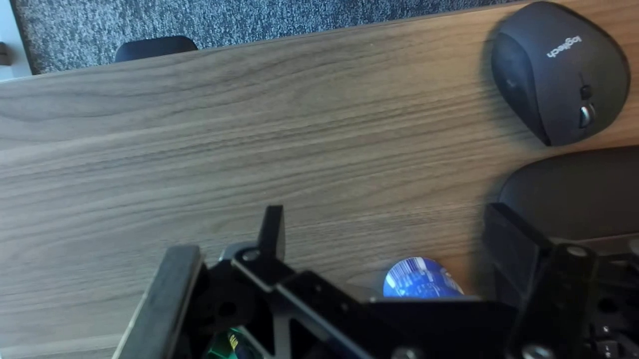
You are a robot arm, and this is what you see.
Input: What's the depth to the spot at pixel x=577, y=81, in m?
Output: Approx. 0.234 m
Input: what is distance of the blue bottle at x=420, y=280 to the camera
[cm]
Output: Approx. 26.0 cm
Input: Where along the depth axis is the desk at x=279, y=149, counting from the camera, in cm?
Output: Approx. 28.3 cm
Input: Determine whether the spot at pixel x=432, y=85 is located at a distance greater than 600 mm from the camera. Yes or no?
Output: No
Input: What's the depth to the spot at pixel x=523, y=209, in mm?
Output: Approx. 273 mm
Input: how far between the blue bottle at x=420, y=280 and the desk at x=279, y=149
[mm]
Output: Approx. 142 mm
